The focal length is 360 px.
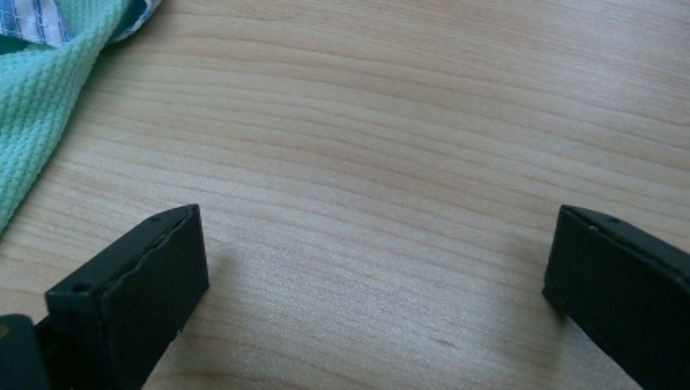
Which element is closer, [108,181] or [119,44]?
[108,181]

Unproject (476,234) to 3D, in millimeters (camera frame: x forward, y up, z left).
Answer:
(100, -11, -37)

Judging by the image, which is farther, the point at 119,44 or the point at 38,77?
the point at 119,44

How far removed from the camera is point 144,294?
61 mm

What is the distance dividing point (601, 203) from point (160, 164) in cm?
13.5

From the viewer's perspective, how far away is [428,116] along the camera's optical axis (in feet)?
0.391

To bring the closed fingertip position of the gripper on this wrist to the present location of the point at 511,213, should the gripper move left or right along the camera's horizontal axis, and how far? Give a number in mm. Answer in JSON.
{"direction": "right", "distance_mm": 40}

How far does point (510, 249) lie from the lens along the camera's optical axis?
3.85 inches

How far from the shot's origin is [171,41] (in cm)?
13.7

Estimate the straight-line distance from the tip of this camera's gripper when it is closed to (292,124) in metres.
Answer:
0.040

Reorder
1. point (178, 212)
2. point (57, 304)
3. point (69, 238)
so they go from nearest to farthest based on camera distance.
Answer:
point (57, 304), point (178, 212), point (69, 238)

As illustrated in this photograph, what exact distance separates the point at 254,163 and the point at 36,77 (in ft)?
0.240

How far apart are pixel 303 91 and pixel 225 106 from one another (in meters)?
0.027

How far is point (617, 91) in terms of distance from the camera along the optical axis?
124mm

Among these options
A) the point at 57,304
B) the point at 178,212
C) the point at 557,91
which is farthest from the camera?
the point at 557,91

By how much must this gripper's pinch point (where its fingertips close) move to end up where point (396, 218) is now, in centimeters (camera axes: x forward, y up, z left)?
(-1.0, 0.0, -0.6)

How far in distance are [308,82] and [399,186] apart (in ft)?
0.170

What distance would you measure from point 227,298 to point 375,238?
0.043 metres

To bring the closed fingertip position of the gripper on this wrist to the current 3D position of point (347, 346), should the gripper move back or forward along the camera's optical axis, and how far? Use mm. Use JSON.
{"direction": "back", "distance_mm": 26}

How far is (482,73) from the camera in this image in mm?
128

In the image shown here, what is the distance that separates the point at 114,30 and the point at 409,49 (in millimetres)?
108

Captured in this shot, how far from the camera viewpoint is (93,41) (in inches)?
4.67

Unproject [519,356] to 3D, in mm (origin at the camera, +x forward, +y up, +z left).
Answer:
(86, -40, -43)

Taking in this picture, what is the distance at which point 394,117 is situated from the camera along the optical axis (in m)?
0.119

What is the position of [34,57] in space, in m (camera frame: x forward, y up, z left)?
(0.114, 0.045, 0.101)

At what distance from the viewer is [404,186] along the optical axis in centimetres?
10.7

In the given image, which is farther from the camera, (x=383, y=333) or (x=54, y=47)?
(x=54, y=47)
